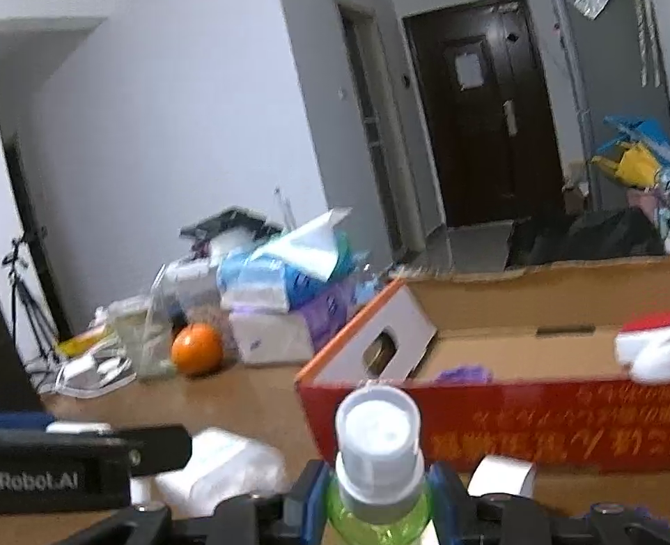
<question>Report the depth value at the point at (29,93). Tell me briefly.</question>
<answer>Its depth is about 3644 mm.</answer>
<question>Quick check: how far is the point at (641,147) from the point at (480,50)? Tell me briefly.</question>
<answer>That's roughly 2510 mm.</answer>
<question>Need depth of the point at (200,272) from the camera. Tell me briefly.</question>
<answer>That's 631 mm.</answer>
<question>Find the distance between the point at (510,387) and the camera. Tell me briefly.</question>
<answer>I'd estimate 270 mm.</answer>
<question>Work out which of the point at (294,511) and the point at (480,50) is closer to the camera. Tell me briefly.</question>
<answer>The point at (294,511) is the nearer one.</answer>
